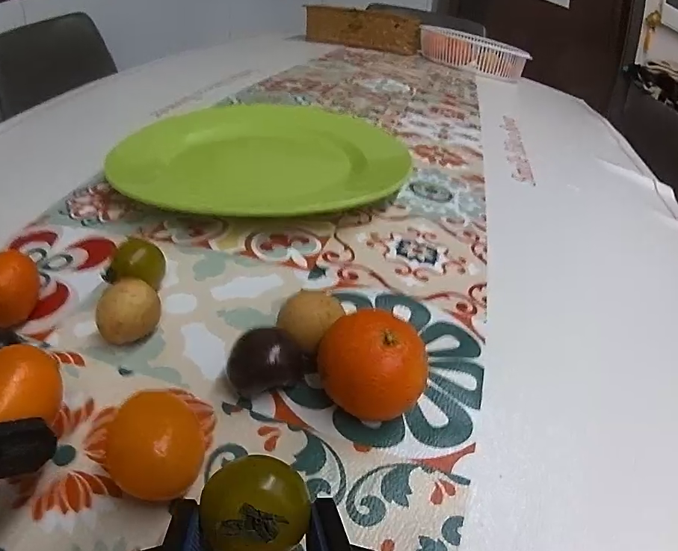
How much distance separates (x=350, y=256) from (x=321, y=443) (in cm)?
12.1

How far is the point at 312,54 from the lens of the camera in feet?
2.76

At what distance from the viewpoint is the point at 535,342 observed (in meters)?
0.22

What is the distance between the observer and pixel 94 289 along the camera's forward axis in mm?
210

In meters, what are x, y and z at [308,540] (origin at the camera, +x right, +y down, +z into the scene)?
(-0.006, 0.062, 0.095)

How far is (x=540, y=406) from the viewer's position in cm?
18.3

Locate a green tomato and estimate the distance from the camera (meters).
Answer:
[254,508], 0.093 meters

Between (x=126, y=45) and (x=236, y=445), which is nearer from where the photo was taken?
(x=236, y=445)

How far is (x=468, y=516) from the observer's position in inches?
5.43

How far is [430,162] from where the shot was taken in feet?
1.28

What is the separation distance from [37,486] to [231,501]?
0.09 m

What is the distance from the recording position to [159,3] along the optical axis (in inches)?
54.66

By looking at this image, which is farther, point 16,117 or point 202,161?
point 16,117

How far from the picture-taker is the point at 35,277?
18.3cm

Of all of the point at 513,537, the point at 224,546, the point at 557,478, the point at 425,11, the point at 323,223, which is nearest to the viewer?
the point at 224,546

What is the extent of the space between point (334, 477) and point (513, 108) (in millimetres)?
704

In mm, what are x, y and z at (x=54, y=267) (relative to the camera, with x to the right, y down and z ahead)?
(-156, -12, 224)

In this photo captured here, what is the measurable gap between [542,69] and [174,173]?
2.37m
